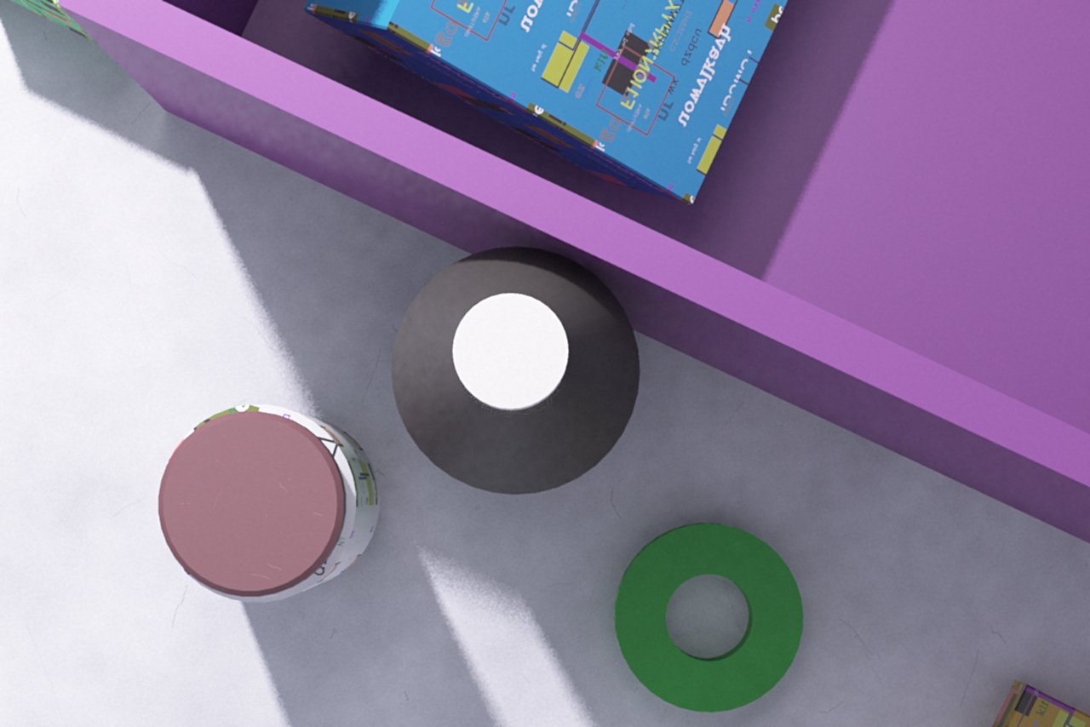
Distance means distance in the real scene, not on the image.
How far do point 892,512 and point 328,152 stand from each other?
275 millimetres

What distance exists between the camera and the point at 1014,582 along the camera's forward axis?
975 mm

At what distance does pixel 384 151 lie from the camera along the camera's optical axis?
0.762m

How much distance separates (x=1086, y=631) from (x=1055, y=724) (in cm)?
4.4

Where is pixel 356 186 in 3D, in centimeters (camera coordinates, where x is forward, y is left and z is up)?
(91.5, 6.6, 6.3)

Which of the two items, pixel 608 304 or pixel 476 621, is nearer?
pixel 608 304

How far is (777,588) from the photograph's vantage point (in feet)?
3.137

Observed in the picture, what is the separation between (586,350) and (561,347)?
77 mm

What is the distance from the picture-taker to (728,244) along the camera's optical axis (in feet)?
3.210

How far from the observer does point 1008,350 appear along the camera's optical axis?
97.6 cm

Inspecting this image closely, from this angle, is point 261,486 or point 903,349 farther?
point 261,486

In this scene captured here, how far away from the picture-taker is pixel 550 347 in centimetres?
67.8

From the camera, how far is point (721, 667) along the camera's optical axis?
0.955 m

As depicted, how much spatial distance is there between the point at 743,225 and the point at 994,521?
0.146 meters

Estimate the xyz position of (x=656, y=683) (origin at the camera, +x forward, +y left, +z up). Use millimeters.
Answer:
(955, -41, -118)

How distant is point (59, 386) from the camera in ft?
3.212
